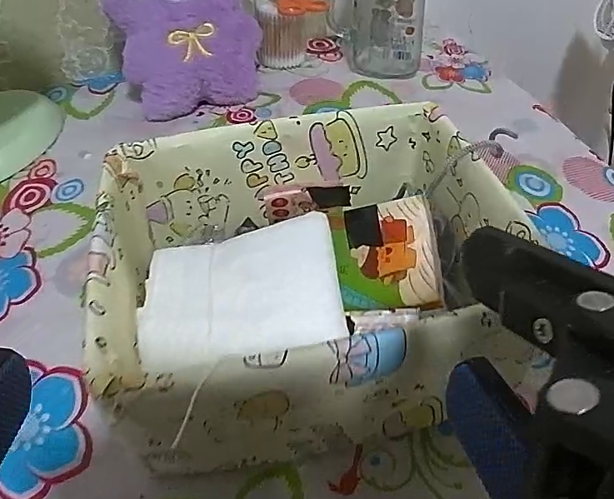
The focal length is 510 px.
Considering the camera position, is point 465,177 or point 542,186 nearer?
point 465,177

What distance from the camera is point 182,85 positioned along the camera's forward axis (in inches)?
17.41

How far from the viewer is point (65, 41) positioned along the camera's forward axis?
0.500m

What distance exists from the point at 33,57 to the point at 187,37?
21.8 cm

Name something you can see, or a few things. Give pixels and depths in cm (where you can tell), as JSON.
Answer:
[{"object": "glass jar", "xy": [384, 10]}, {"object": "purple plush toy", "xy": [179, 17], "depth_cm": 41.9}]

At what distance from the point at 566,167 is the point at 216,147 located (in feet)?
1.024

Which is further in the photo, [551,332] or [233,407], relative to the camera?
[233,407]

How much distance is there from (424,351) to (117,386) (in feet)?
0.354

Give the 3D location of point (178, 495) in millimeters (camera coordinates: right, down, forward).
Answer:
(-59, 122, 225)

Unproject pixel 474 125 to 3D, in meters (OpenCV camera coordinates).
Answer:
(0.159, -0.112, 0.454)

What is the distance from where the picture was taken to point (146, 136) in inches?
17.57

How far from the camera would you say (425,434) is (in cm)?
25.1

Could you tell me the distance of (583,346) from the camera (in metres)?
0.074

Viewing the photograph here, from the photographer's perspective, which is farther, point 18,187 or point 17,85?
point 17,85

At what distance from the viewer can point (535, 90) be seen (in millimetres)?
784

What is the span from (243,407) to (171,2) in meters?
0.381

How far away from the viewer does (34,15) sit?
18.31 inches

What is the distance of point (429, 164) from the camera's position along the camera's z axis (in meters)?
0.294
